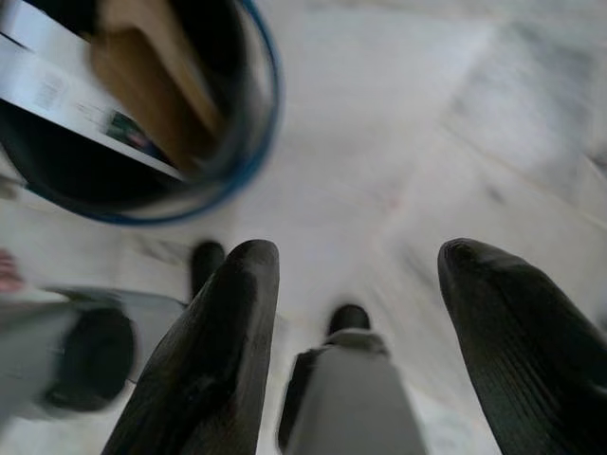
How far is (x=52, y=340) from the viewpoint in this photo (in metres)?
0.287

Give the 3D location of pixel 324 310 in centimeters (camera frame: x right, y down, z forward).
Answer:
(4.1, 15.3, 64.7)

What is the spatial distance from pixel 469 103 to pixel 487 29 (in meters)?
0.125

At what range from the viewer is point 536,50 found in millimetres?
625

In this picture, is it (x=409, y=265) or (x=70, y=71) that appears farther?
(x=409, y=265)

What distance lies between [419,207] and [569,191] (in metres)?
0.245

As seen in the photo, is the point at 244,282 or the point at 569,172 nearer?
the point at 244,282

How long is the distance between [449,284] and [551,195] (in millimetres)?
658

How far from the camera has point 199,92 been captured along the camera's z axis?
18.78 inches

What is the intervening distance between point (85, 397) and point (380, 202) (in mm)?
489

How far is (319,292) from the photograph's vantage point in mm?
647

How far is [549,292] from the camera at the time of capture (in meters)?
0.068

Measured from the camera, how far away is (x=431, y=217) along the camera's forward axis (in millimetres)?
644

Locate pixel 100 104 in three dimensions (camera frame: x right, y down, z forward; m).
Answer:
(-0.254, -0.146, 0.486)

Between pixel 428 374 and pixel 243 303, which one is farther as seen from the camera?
pixel 428 374

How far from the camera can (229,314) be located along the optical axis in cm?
6.5

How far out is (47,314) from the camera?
0.989 ft
